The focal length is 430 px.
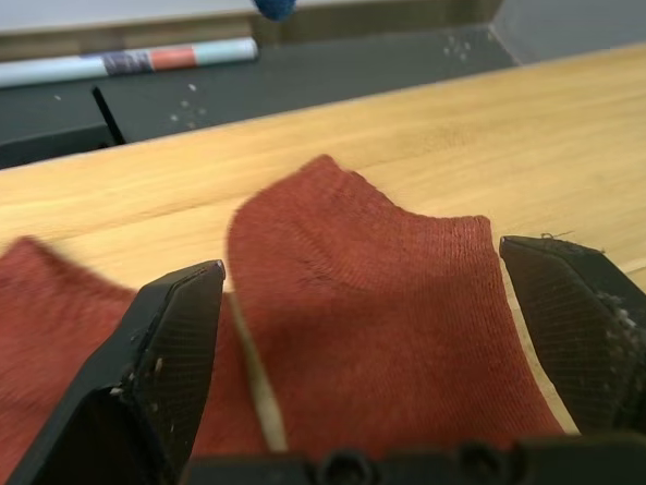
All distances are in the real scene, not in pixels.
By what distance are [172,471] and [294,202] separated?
97 mm

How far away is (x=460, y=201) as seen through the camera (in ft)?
0.53

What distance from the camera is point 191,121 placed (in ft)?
2.93

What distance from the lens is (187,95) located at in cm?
91.4

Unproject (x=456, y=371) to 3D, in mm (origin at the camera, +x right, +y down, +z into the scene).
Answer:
(40, 38, 128)

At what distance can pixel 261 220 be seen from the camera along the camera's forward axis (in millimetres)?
149

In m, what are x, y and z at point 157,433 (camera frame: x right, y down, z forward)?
(-0.026, 0.029, 0.067)

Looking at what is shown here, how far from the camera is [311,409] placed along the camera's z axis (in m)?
0.12

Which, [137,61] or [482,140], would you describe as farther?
[137,61]

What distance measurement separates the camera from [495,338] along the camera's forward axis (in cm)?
13.3

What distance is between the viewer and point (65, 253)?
0.15 m

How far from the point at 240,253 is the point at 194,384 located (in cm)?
6.6

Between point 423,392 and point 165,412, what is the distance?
79 mm

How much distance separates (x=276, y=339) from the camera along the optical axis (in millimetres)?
133

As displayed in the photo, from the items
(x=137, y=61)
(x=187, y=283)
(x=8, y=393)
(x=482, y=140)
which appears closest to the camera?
(x=187, y=283)

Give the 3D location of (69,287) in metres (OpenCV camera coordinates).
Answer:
(-0.079, 0.014, 0.134)

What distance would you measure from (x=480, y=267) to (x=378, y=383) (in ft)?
0.17

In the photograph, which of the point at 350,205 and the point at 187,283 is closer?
the point at 187,283

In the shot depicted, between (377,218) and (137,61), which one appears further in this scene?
(137,61)

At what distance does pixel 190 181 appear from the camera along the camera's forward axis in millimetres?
161

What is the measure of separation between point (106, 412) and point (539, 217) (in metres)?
0.15

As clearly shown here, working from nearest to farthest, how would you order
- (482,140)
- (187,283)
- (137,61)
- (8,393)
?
(187,283) < (8,393) < (482,140) < (137,61)

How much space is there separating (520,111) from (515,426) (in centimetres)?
12.6
